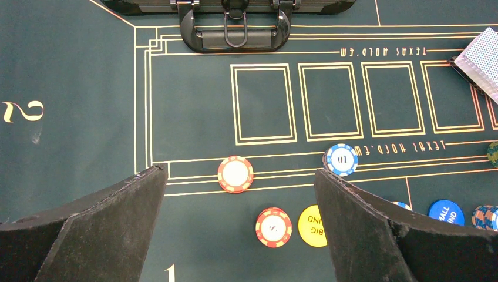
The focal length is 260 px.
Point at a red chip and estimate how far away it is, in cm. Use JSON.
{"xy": [236, 174], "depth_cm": 27.6}
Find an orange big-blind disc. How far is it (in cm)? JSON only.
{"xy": [309, 226], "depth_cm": 30.7}
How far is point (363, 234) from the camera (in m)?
0.087
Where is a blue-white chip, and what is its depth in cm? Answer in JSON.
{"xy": [341, 159], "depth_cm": 31.1}
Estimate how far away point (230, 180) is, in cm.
27.3
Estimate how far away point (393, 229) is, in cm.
7.0
